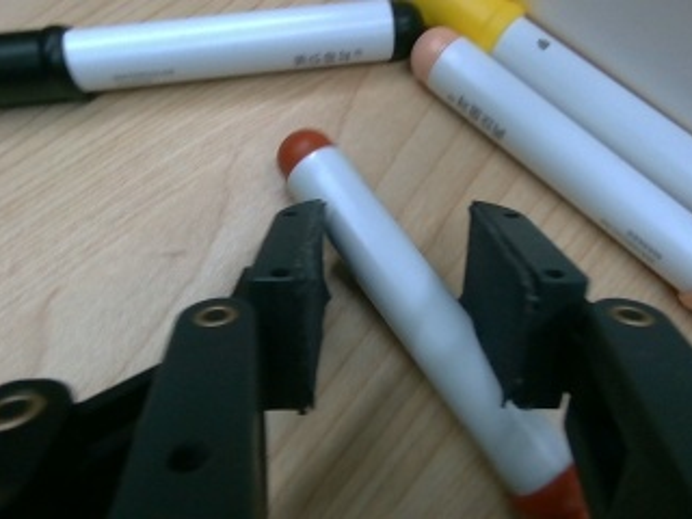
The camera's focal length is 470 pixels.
A straight line from the yellow-capped marker at pixel (x=654, y=141) to the red-capped marker at pixel (x=401, y=295) would be 7.2cm long.
The segment joining the black-capped marker at pixel (x=156, y=48) and the peach-capped marker at pixel (x=604, y=189) has a length of 11.3cm.
The distance separating the spot at pixel (x=219, y=284) and the spot at pixel (x=675, y=288) is roughly 10.5cm.
The straight-line distance between the spot at pixel (x=357, y=351) and the spot at pixel (x=651, y=429) is 6.4cm.
The red-capped marker at pixel (x=401, y=295) lies at roughly 9.8cm from the camera.
The distance from the camera to the yellow-capped marker at pixel (x=654, y=141) is 10.8cm.
